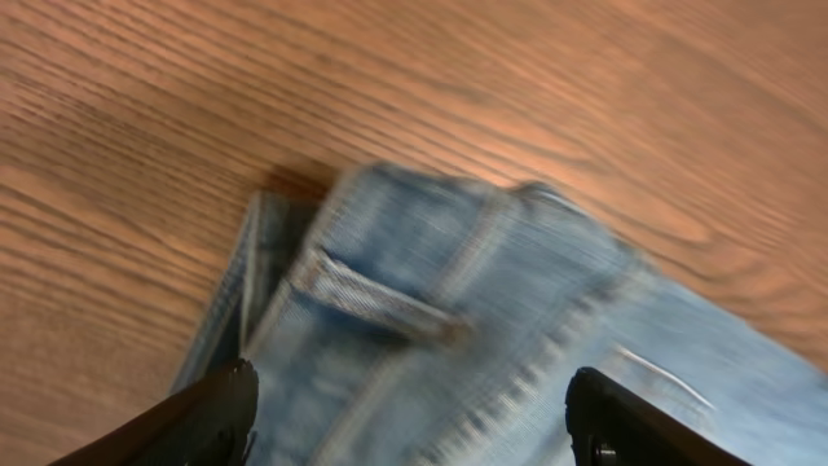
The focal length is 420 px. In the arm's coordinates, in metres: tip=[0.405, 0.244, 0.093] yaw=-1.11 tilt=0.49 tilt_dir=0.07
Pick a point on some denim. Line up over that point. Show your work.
Denim: pixel (421, 302)
Spot straight below the gripper: (371, 309)
Gap right in the picture ≈ 0.022 m
Gap up in the picture ≈ 0.002 m
Picture right, in the arm's axes = (cos(yaw), sin(yaw)) = (cos(-1.11), sin(-1.11)) = (0.445, -0.896)
Picture up, in the arm's axes = (-sin(yaw), cos(yaw)) = (0.896, 0.445)
Move = gap right × picture right + gap up × picture up = 0.022 × (0.445, -0.896) + 0.002 × (0.896, 0.445) = (0.012, -0.019) m
Goal = tip + move = (0.405, 0.244) + (0.012, -0.019) = (0.417, 0.225) m
Distance to move = √(0.012² + (-0.019)²) = 0.022 m
Lined up to begin with (within 0.02 m)? 0.022 ≥ 0.02, so no
